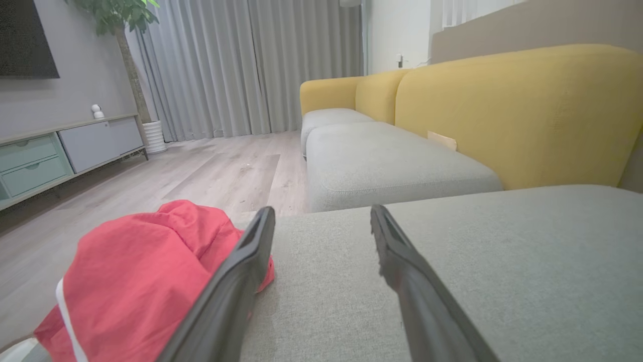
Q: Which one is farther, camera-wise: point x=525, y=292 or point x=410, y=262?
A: point x=525, y=292
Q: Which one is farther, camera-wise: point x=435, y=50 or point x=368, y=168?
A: point x=435, y=50
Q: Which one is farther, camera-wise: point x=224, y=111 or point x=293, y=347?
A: point x=224, y=111
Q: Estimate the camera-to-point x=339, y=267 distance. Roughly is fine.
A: 32 centimeters
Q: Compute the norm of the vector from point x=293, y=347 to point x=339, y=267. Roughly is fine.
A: 12 centimeters
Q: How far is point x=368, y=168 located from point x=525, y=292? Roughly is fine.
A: 54 centimeters
